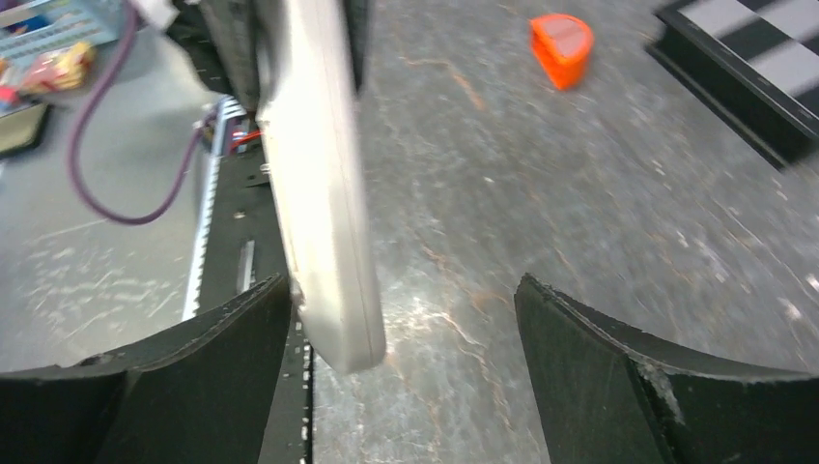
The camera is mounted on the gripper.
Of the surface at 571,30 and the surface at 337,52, the surface at 337,52 is higher.
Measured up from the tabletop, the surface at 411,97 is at 0 millimetres.
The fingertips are 175 millimetres off the tabletop.
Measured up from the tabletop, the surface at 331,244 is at 221 millimetres.
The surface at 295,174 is 232 millimetres above the tabletop.
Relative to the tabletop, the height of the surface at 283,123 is 239 millimetres.
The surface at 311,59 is 250 millimetres above the tabletop.
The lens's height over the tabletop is 312 millimetres.
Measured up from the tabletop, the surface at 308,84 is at 246 millimetres.
